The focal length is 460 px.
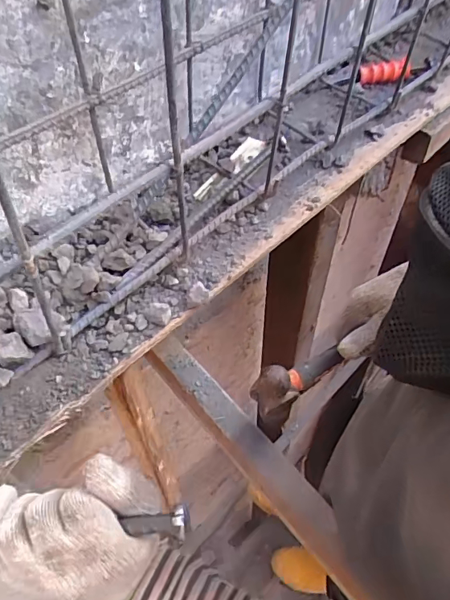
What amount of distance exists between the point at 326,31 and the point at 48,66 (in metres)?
0.483

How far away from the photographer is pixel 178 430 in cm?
128.6

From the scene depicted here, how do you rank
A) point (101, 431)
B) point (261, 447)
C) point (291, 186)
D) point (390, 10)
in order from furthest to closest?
point (101, 431), point (390, 10), point (291, 186), point (261, 447)

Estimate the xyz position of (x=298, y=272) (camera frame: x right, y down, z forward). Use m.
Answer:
(0.196, -0.074, 1.241)

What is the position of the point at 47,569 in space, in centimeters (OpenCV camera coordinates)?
(-11.1, 16.9, 29.1)

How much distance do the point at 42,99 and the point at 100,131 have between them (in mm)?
86

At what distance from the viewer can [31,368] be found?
1.452 feet

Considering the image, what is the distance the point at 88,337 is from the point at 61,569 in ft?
0.758

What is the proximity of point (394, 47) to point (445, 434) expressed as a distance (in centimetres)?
84.3

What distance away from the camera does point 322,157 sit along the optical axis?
66.2 cm

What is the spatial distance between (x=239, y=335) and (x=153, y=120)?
76.4 cm

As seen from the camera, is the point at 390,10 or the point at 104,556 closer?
the point at 104,556

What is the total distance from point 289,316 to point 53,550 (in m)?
1.079

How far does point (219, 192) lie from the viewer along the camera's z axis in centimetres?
58.4

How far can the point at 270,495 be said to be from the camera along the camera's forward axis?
522 millimetres

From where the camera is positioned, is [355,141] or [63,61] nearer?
[63,61]

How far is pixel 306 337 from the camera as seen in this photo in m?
1.090

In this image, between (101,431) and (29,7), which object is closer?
(29,7)

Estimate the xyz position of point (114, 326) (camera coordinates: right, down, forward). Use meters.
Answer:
(-0.116, 0.027, 0.487)

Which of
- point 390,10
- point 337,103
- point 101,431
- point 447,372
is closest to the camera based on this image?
point 447,372

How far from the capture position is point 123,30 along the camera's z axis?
19.16 inches

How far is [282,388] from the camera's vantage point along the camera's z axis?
0.474 metres

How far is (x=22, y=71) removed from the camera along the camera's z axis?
1.435 ft
